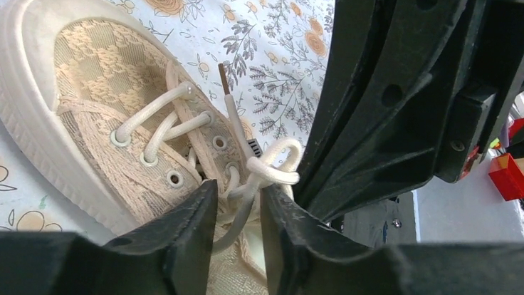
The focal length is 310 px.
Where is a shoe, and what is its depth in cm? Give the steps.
Position in the image: (94, 92)
Endpoints: (93, 216), (194, 83)
Size in the image = √((194 - 93)² + (216 - 83)²) = 167 px
Actual size ≈ 8.5 cm
Depth = focal length × actual size / size in the image = 310 × 8.5 / 167 = 15.8 cm
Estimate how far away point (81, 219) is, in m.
0.162
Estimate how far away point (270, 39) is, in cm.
34.5
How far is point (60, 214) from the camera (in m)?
0.157
